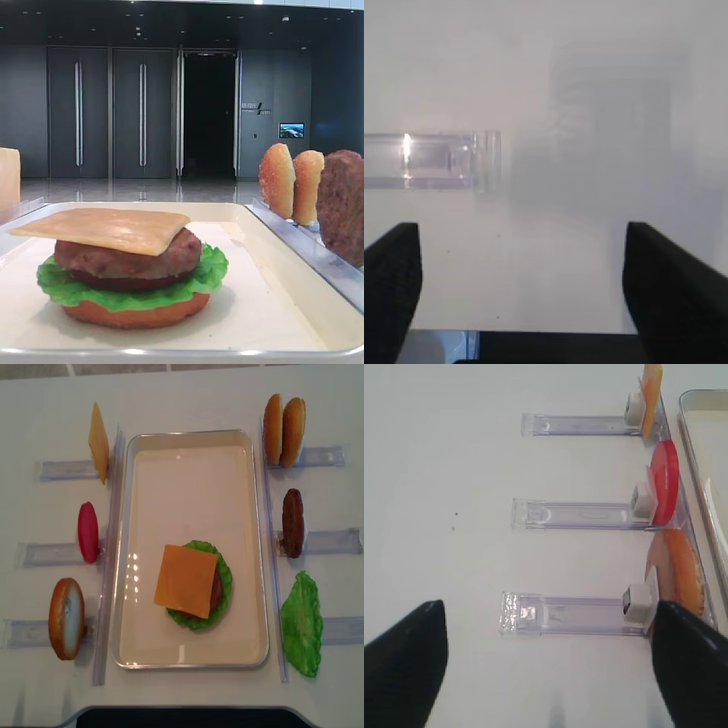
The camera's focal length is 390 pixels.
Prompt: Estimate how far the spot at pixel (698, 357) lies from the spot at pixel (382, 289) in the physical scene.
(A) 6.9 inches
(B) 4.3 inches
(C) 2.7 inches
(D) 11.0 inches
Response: C

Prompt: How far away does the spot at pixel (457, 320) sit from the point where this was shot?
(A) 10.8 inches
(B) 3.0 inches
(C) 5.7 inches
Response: A

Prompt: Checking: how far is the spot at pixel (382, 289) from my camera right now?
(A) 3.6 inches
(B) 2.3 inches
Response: A

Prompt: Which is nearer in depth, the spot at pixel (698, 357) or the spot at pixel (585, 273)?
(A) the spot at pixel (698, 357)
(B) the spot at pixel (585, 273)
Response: A

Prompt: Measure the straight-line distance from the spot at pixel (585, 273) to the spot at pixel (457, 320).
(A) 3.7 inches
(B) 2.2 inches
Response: A

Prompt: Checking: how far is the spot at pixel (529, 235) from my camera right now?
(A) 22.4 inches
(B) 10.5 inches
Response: B

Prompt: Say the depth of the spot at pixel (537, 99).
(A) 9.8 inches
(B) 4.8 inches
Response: A

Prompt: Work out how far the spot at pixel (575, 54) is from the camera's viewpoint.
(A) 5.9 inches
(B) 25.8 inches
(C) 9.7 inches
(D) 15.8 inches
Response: C

